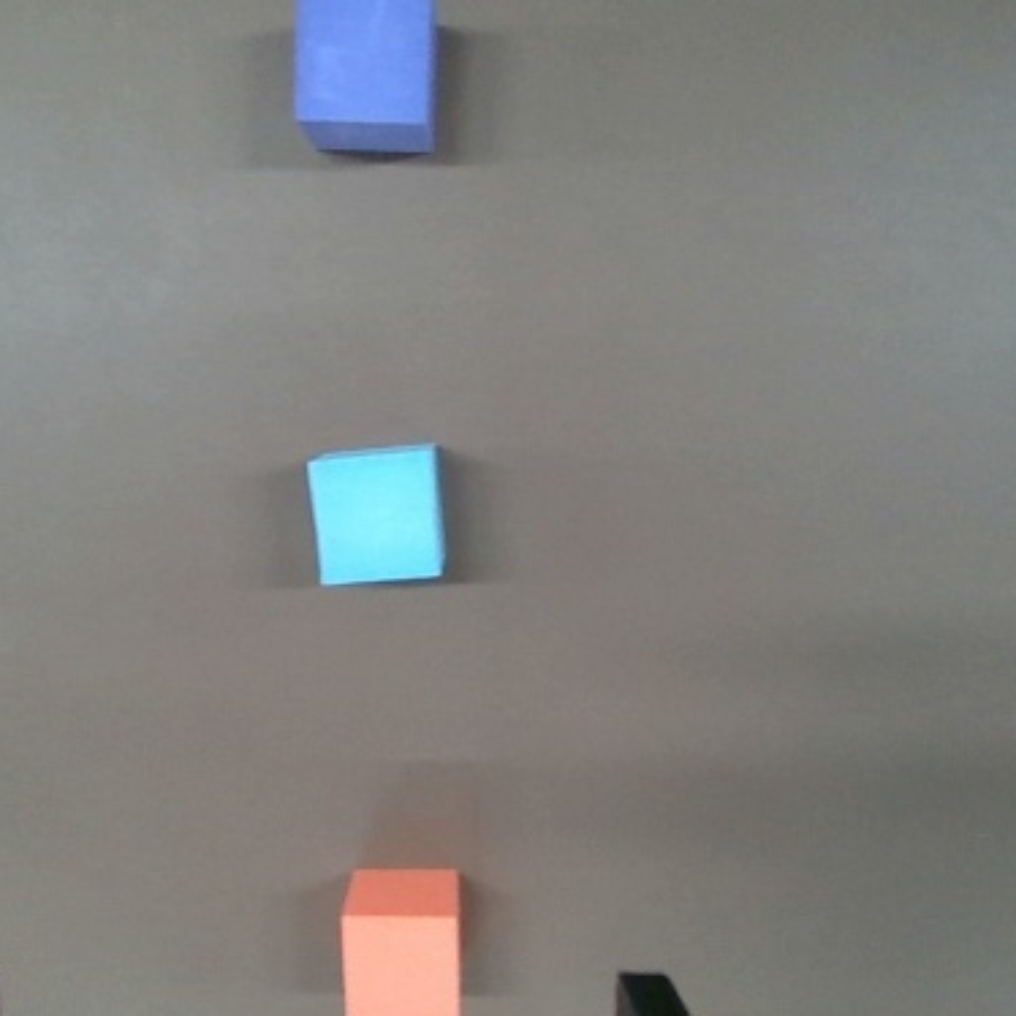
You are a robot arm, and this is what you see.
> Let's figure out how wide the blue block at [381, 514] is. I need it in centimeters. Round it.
I'd estimate 6 cm.
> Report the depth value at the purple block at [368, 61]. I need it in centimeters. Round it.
The camera is 47 cm from the purple block at [368, 61].
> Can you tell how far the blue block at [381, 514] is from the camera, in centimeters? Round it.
Looks like 51 cm.
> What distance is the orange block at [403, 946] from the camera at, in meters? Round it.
Its depth is about 0.56 m.
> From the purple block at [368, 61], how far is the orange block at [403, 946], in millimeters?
Straight line: 437 mm.
